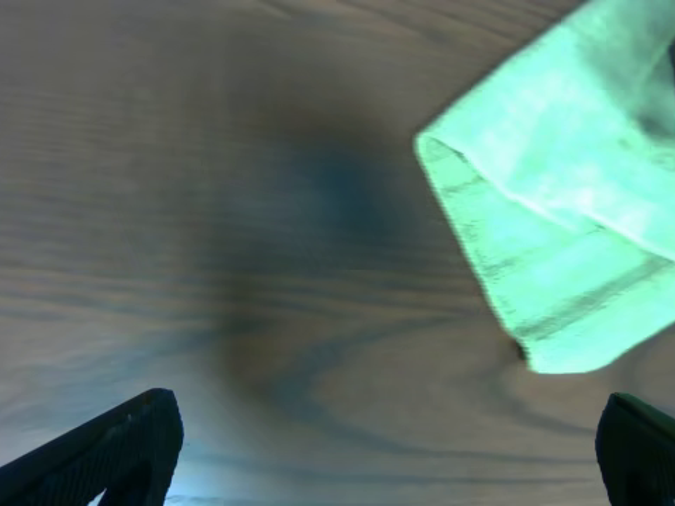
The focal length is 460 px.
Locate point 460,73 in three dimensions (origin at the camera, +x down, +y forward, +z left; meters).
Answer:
(-0.117, 0.290, -0.080)

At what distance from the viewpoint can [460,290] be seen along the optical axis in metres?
0.258

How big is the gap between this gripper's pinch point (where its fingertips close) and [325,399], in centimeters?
14.3

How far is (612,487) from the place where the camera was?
8.3 centimetres

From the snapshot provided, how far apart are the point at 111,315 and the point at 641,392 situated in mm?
304

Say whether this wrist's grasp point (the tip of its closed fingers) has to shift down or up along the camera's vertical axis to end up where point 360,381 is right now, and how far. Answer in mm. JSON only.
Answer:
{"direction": "down", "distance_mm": 33}

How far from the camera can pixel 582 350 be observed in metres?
0.264

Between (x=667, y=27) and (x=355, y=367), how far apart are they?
36.4cm

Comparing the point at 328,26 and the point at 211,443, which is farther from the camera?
the point at 328,26

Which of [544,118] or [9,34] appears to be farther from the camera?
[544,118]

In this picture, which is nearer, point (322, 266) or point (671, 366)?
point (322, 266)

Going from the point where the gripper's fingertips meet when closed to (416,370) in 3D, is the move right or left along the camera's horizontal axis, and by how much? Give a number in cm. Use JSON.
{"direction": "right", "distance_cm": 3.4}

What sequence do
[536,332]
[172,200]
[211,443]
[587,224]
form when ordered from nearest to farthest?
[211,443] < [172,200] < [536,332] < [587,224]

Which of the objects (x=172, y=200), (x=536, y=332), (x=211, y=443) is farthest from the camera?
(x=536, y=332)

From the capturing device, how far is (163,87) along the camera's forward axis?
9.83 inches

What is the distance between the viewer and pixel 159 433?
0.306 ft

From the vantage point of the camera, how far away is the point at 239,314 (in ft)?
0.762

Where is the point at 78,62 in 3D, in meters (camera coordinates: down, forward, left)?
(-0.096, 0.244, 0.130)

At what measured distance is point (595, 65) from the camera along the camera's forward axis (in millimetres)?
313

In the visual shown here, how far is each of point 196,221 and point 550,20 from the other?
28.5 cm

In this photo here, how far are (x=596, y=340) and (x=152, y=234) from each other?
26.0cm

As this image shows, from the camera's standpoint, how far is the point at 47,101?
0.777 feet

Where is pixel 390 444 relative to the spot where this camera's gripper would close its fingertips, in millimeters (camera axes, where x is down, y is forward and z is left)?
(65, 138, -18)

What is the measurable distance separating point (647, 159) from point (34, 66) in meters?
0.376

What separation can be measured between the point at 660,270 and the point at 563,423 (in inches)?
4.97

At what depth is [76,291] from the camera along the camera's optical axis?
0.221m

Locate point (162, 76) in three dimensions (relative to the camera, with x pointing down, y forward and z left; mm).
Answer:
(-93, 251, 92)
